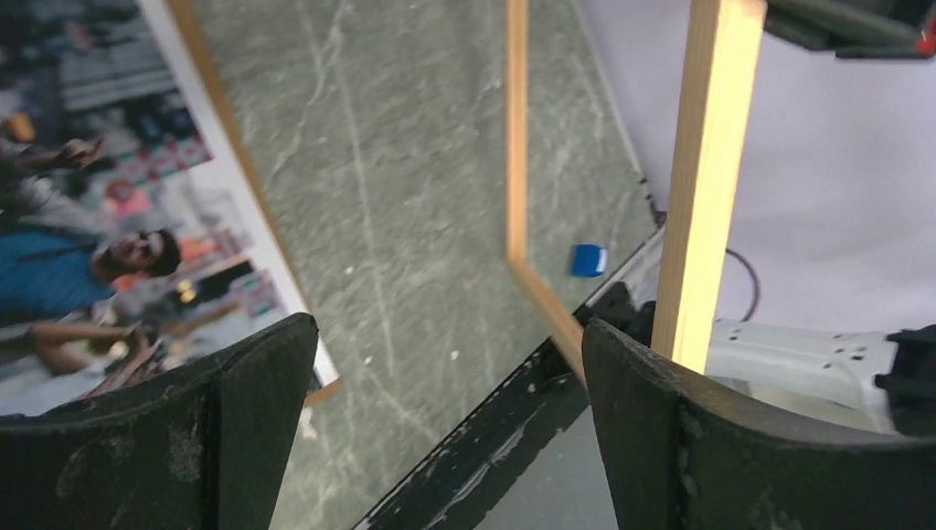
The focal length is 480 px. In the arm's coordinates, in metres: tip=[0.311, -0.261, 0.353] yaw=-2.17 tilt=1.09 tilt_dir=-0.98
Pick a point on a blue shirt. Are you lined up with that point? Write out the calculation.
Blue shirt: pixel (50, 284)
Where the gripper would land if lowered straight down: (242, 309)
Error right in the image ≈ -0.133 m
Error up in the image ≈ 0.018 m
Image right, in the arm's axes = (cos(yaw), sin(yaw)) = (cos(-2.17), sin(-2.17)) = (-0.564, -0.826)
Image up, in the arm's axes = (-sin(yaw), cos(yaw)) = (0.826, -0.564)
Move = error right × image right + error up × image up = -0.133 × (-0.564, -0.826) + 0.018 × (0.826, -0.564) = (0.090, 0.100) m
New position = tip + move = (0.311, -0.261) + (0.090, 0.100) = (0.401, -0.161) m
Distance to move = √(0.090² + 0.100²) = 0.135 m
Lined up (within 0.02 m)? 0.135 ≥ 0.02, so no
